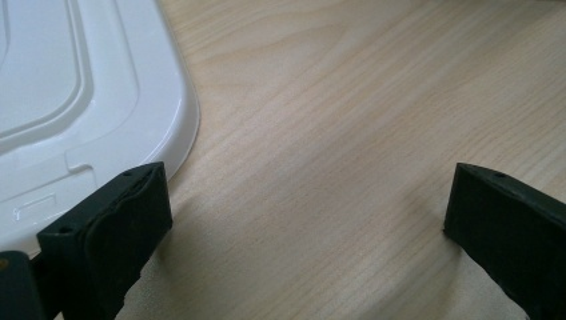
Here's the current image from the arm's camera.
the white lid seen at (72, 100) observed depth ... 109 mm.
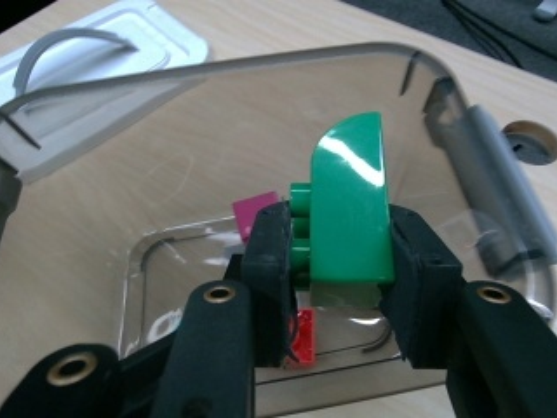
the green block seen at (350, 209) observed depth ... 94 mm.
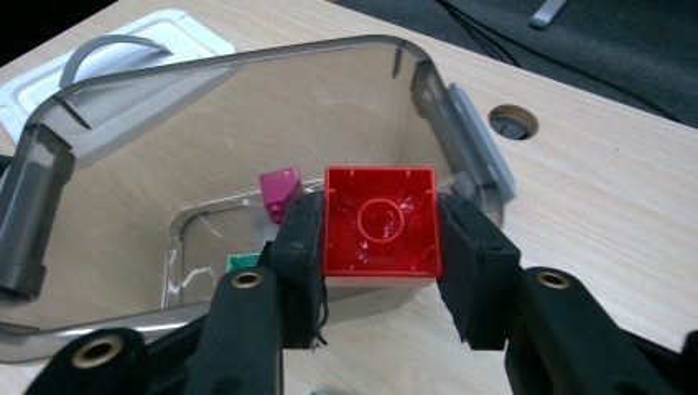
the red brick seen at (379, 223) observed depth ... 106 mm.
